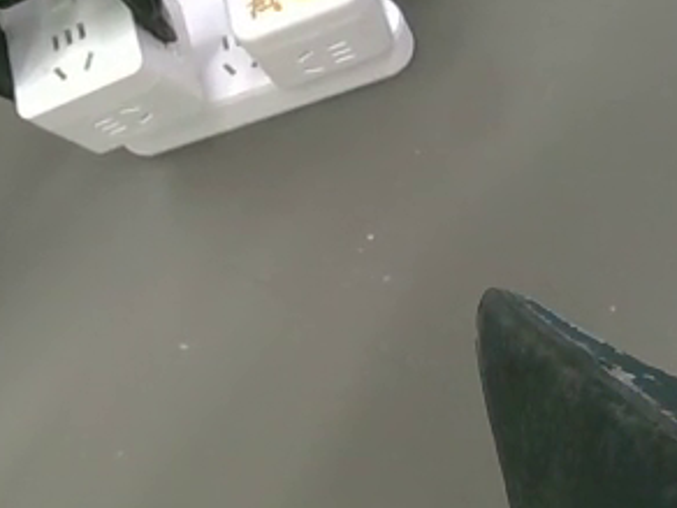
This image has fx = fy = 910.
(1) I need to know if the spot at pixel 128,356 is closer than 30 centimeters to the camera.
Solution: Nope
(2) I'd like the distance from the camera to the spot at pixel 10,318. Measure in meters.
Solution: 0.431 meters
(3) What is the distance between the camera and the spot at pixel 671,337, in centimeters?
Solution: 34.0 centimeters
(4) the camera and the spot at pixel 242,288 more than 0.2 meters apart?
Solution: Yep
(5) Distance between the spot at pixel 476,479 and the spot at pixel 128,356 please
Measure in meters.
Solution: 0.159 meters
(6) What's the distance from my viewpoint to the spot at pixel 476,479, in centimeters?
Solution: 33.5 centimeters
